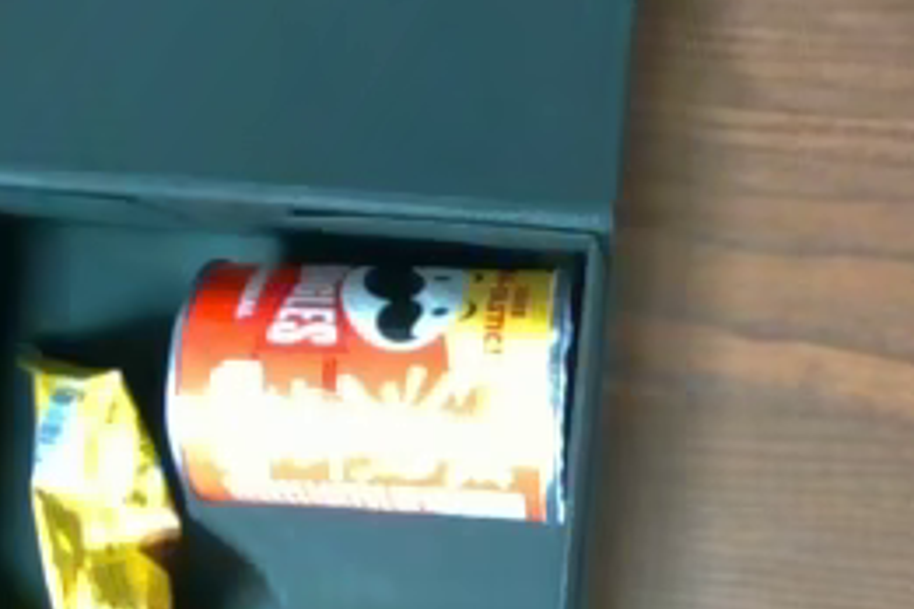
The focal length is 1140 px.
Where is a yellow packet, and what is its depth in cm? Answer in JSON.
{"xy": [99, 481], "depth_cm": 33.7}
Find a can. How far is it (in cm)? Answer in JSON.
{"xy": [365, 376], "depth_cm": 28.3}
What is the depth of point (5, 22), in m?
0.305
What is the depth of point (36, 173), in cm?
28.1
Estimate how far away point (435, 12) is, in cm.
29.1
